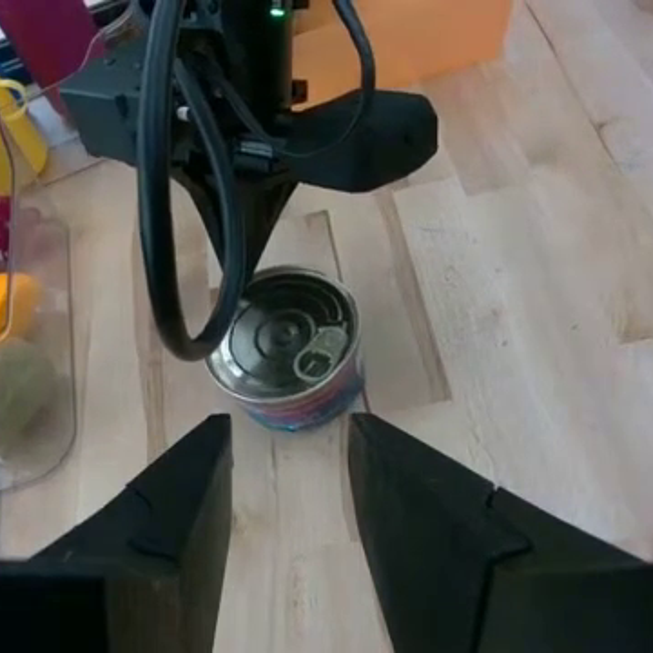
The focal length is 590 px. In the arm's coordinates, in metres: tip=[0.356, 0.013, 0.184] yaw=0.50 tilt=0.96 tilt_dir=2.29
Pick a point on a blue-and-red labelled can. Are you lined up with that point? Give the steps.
Blue-and-red labelled can: pixel (283, 363)
Spot straight below the gripper: (390, 599)
Error right in the image ≈ -0.035 m
Error up in the image ≈ 0.106 m
Image right, in the arm's axes = (cos(yaw), sin(yaw)) = (cos(0.50), sin(0.50)) = (0.878, 0.479)
Image up, in the arm's axes = (-sin(yaw), cos(yaw)) = (-0.479, 0.878)
Move = error right · image right + error up · image up = -0.035 · (0.878, 0.479) + 0.106 · (-0.479, 0.878) = (-0.082, 0.076) m
New position = tip + move = (0.356, 0.013) + (-0.082, 0.076) = (0.274, 0.089) m
Distance to move = √((-0.082)² + 0.076²) = 0.112 m
Lined up (within 0.02 m)? 0.112 ≥ 0.02, so no
